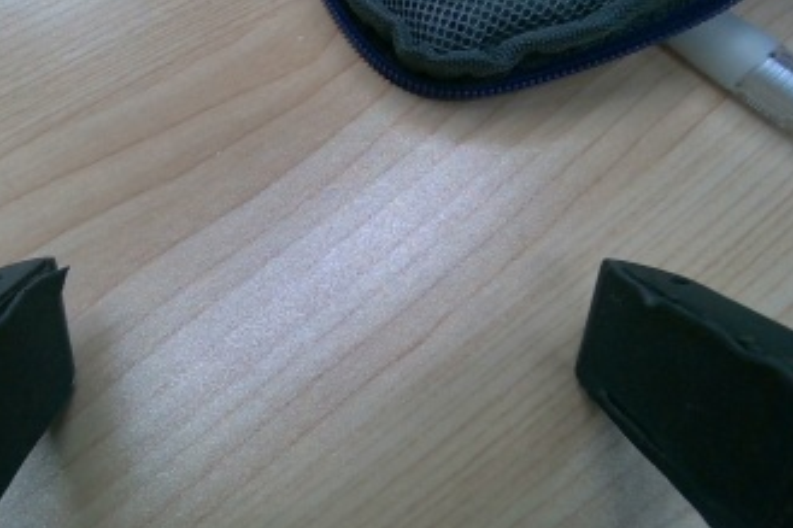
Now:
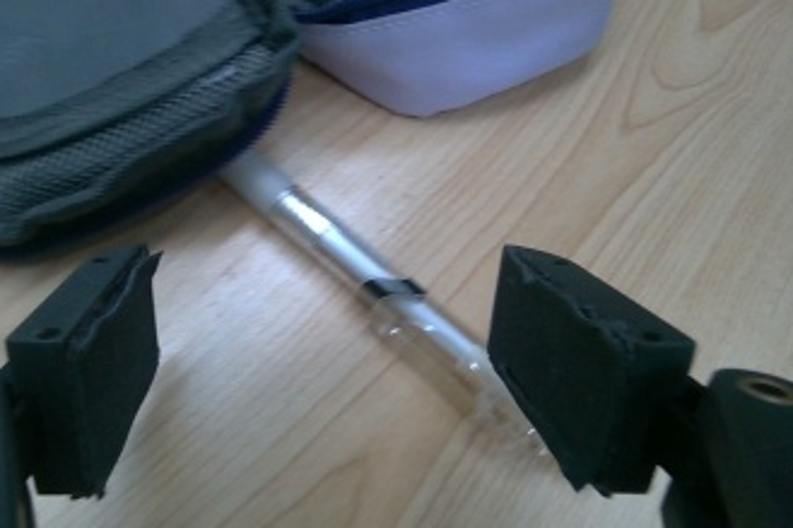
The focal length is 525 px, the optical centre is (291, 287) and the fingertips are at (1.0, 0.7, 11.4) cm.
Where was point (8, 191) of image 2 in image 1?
[490, 16]
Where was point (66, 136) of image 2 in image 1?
out of view
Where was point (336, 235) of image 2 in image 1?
out of view
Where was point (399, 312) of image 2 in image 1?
out of view
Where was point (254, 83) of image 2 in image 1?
out of view
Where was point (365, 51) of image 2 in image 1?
out of view
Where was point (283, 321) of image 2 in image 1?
[757, 195]
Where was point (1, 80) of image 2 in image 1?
out of view
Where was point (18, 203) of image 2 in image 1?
[505, 28]
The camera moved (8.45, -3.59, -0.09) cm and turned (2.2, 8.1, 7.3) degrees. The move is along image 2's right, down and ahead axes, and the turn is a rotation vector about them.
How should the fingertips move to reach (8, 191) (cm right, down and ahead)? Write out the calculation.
Same point in image 1: (490, 16)
Lens distortion: small
Corrected for the turn = (490, 16) rotated by (-2.2, -8.1, -7.3) degrees = (374, 33)
Parallax in x = 374 - 8 = 366 px
Pixels from centre = 374 - 291 = 83 px
Depth = (focal length · move right - pixels from centre · move ahead) / parallax = (525 · 8.45 - 83 · (-0.09)) / 366 = (4436.25 - (-7.47)) / 366 = 4443.72 / 366 = 12.1 cm
Right of the camera = (x - centre x) · depth / focal length = (8 - 291) · 12.1 / 525 = -6.5 cm
Down from the camera = (y - centre y) · depth / focal length = (191 - 287) · 12.1 / 525 = -2.2 cm
From the fingertips = (right, down, depth) - fingertips = (-6.5, -2.2, 12.1) - (1.0, 0.7, 11.4) = (-7.5, -2.9, 0.7) cm
Is that point where the fingertips would close? no
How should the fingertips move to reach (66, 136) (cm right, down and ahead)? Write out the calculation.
Same point in image 1: out of view, so can't triangulate
Depth by eye ≈ 12.2 cm
Right of the camera = (x - centre x) · depth / focal length = (66 - 291) · 12.2 / 525 = -5.2 cm
Down from the camera = (y - centre y) · depth / focal length = (136 - 287) · 12.2 / 525 = -3.5 cm
From the fingertips = (right, down, depth) - fingertips = (-5.2, -3.5, 12.2) - (1.0, 0.7, 11.4) = (-6.2, -4.2, 0.8) cm
Is that point where the fingertips would close? no
